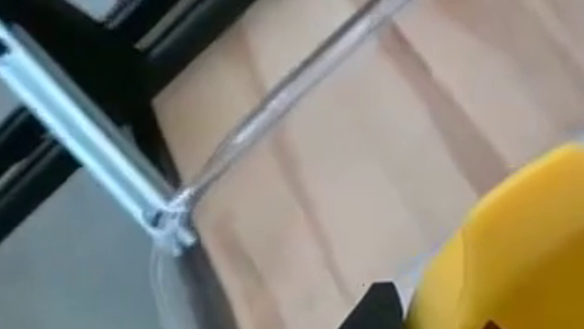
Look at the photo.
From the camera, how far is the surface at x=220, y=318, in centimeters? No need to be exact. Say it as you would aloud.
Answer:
Twenty-nine centimetres
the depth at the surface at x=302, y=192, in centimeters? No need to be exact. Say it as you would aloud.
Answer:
Twenty-nine centimetres
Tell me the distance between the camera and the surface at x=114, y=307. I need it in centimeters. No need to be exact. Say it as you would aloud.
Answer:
One hundred fifty-eight centimetres
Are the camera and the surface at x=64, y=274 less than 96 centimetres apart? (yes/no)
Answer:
No
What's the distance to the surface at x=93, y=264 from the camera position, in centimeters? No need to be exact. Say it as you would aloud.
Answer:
One hundred seventy centimetres
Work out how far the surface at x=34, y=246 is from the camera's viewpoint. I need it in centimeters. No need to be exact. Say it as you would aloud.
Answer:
One hundred ninety centimetres
